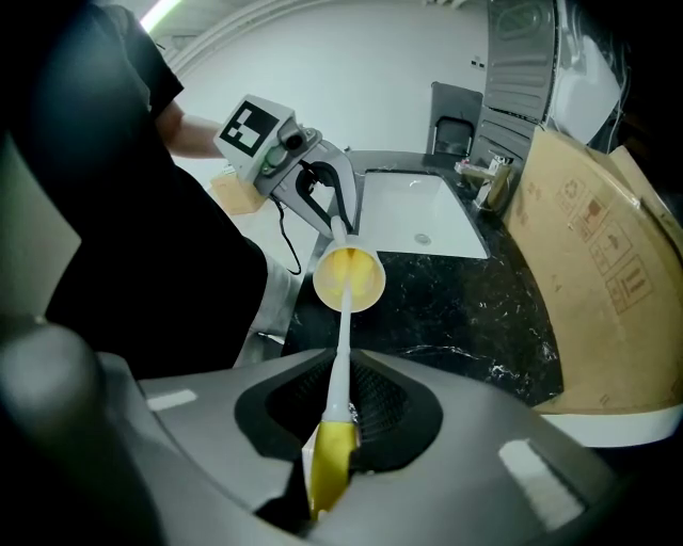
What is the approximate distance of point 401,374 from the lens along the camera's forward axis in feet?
0.220

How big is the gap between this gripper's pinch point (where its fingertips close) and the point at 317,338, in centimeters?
13.1

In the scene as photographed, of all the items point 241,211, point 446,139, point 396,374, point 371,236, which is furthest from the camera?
point 241,211

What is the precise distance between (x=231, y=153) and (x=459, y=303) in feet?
1.230

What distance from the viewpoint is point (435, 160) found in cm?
61.3

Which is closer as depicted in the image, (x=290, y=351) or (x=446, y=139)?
(x=290, y=351)

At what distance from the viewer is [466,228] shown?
0.341 metres

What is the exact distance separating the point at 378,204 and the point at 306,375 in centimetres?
44.0

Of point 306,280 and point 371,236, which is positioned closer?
point 306,280

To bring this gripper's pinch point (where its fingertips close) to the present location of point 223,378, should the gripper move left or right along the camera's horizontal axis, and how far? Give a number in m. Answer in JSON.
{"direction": "left", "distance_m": 0.043}

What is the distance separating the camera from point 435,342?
201 mm

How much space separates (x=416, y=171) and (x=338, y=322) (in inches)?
24.68

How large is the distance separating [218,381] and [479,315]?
0.319m

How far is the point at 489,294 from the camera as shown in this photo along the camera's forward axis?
9.00 inches

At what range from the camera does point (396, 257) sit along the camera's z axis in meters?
0.297

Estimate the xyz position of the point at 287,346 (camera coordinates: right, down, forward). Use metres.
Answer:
(-0.085, 0.115, 0.221)

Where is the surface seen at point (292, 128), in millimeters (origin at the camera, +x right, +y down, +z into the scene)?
(-54, -149, 132)

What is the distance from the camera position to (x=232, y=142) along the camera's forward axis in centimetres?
12.4

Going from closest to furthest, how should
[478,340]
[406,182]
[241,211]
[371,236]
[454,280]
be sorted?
1. [478,340]
2. [454,280]
3. [371,236]
4. [406,182]
5. [241,211]

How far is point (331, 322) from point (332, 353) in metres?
0.134

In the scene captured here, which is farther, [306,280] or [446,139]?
[446,139]

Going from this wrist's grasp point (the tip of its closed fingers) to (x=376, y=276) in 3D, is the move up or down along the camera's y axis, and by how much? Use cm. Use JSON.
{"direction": "up", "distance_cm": 4.6}

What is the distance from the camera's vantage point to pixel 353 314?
0.241 meters

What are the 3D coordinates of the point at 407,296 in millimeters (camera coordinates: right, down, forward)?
(101, 44, 248)

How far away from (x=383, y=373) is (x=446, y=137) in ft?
8.434

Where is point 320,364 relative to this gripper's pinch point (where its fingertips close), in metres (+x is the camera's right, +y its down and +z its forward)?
(-0.007, 0.004, -0.018)

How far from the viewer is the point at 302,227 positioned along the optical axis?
1.698 metres
